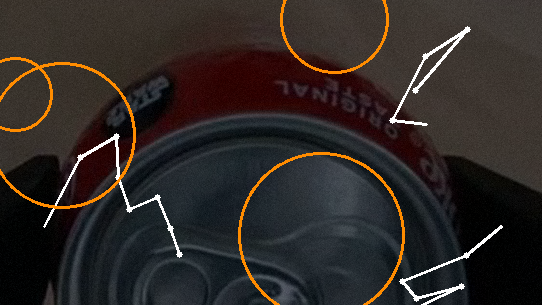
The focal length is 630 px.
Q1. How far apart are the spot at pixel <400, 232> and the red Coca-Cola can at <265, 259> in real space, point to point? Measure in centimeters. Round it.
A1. 2 centimetres

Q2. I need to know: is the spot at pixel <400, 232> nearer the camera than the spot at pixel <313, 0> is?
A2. yes

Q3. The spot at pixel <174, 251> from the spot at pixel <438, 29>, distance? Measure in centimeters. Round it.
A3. 17 centimetres

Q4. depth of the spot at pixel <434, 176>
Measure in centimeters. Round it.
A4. 9 centimetres

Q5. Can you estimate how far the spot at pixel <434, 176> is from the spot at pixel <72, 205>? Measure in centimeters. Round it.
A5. 5 centimetres

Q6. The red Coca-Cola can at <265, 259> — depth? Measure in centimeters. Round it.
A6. 8 centimetres

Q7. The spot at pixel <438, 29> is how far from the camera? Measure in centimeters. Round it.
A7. 23 centimetres

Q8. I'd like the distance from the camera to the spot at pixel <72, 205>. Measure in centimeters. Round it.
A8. 8 centimetres

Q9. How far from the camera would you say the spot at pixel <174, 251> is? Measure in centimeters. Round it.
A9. 8 centimetres

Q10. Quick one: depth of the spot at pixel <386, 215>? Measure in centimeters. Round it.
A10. 8 centimetres

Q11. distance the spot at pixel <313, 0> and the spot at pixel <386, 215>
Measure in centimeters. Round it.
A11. 14 centimetres

